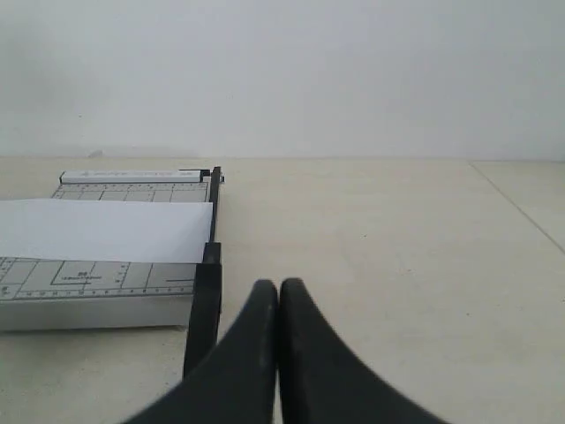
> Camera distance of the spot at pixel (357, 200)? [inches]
23.1 in
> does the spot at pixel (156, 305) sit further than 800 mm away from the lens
nope
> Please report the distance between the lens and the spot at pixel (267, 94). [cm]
64.2 cm
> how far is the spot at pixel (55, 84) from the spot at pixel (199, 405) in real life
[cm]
66.0 cm
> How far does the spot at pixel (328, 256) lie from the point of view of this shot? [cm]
47.4 cm
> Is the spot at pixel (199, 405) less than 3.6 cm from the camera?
nope
